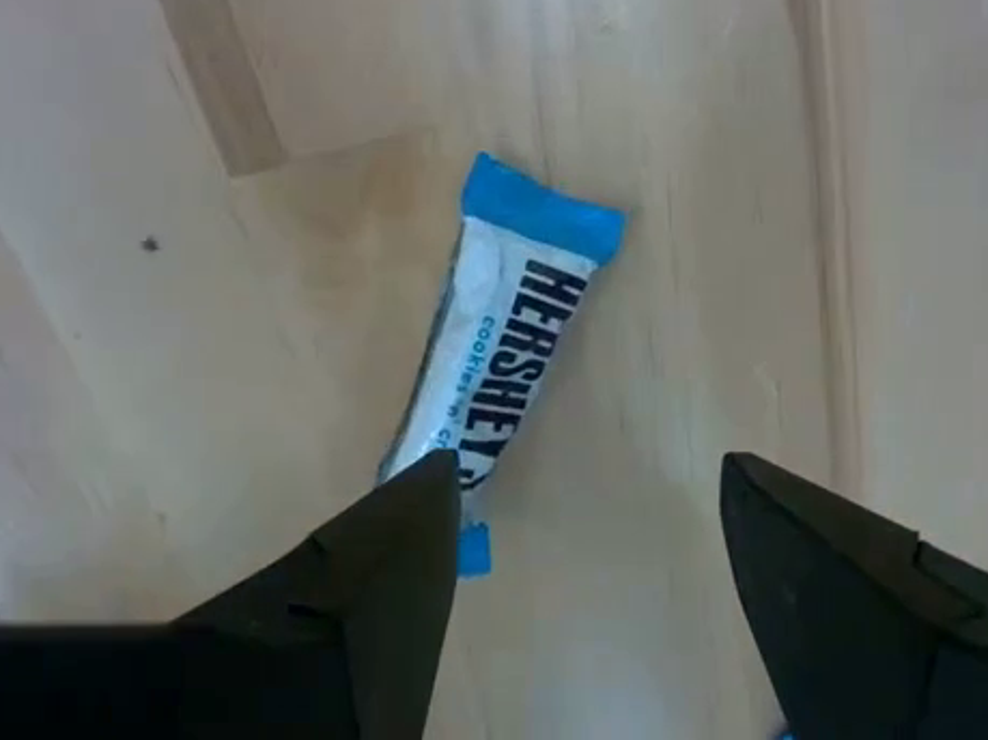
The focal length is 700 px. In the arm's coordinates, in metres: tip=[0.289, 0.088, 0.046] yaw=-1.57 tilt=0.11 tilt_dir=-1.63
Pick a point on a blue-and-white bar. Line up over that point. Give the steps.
Blue-and-white bar: pixel (496, 386)
Going straight down, the gripper lands at: (549, 360)
Error right in the image ~ -0.014 m
Error up in the image ~ 0.002 m
Image right, in the arm's axes = (cos(yaw), sin(yaw)) = (cos(-1.57), sin(-1.57)) = (0.001, -1.000)
Image up, in the arm's axes = (-sin(yaw), cos(yaw)) = (1.000, 0.001)
Move = error right * image right + error up * image up = -0.014 * (0.001, -1.000) + 0.002 * (1.000, 0.001) = (0.002, 0.014) m
Target = tip + move = (0.289, 0.088) + (0.002, 0.014) = (0.291, 0.102) m
Length of the move = sqrt(0.002**2 + 0.014**2) = 0.014 m
Already lined up (within 0.02 m)? 0.014 < 0.02, so yes
